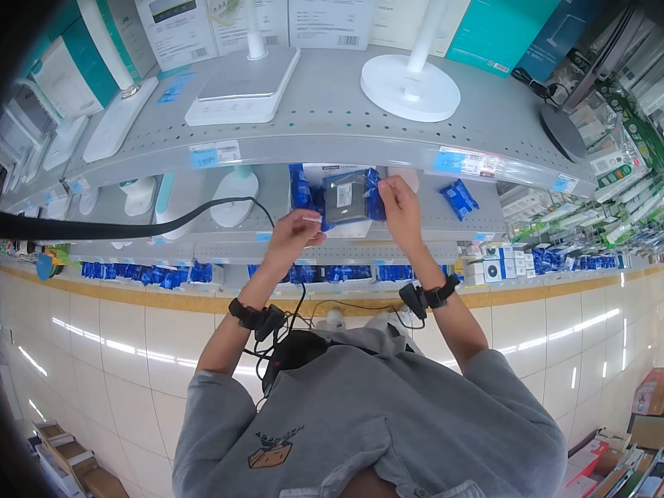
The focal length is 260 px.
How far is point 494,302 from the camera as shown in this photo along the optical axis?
1.485 meters

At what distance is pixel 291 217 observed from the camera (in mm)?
460

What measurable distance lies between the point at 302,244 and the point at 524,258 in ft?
5.064

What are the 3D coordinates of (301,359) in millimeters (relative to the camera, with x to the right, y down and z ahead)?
(-65, 222, 481)

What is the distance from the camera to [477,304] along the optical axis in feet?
4.936

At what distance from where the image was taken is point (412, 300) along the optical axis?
0.447 meters

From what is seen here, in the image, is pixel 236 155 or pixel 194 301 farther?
pixel 194 301

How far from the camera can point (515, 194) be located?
0.712m

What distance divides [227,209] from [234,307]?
0.403 metres

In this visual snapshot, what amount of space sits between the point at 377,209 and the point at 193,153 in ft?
1.019

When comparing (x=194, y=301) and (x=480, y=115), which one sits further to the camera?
(x=194, y=301)

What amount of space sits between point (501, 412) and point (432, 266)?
0.264 m

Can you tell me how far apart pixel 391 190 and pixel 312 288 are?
0.982 metres

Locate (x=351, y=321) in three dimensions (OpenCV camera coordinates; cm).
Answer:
(10.6, 41.4, 142.0)

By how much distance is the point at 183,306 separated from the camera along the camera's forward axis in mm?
1510

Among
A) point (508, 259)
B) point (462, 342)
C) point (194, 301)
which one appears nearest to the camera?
point (462, 342)

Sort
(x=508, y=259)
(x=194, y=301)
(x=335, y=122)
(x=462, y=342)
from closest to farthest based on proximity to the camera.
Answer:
(x=335, y=122) → (x=462, y=342) → (x=508, y=259) → (x=194, y=301)

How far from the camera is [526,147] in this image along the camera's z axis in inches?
12.77

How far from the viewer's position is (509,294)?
1.461m

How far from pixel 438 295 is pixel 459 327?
0.068m

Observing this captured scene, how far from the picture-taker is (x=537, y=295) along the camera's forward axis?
1491 millimetres

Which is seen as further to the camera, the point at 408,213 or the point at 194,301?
the point at 194,301

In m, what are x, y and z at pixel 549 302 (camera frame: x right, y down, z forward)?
(1.729, 0.437, 1.473)
